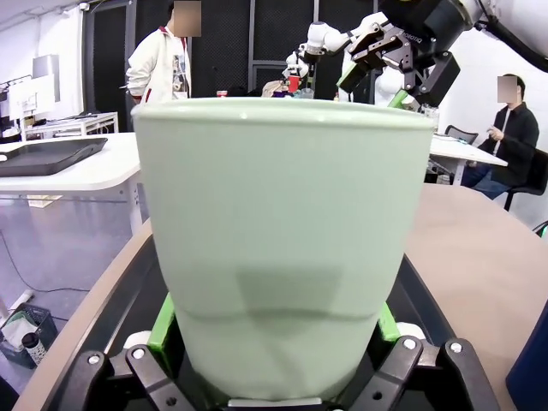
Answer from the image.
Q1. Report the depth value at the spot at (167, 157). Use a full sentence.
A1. Relative to the camera, the spot at (167, 157) sits at a depth of 63 millimeters.

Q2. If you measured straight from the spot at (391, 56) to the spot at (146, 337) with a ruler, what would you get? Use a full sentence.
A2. The estimated distance from the spot at (146, 337) to the spot at (391, 56) is 348 millimeters.

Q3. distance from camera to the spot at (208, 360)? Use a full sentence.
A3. The spot at (208, 360) has a depth from the camera of 92 millimeters.

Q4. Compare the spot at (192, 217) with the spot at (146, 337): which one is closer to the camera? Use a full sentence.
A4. Between the spot at (192, 217) and the spot at (146, 337), the one that comes first in depth is the spot at (192, 217).

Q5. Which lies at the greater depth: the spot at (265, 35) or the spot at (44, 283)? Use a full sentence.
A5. Checking the spot at (265, 35) against the spot at (44, 283), the farther from the camera turns out to be the spot at (265, 35).

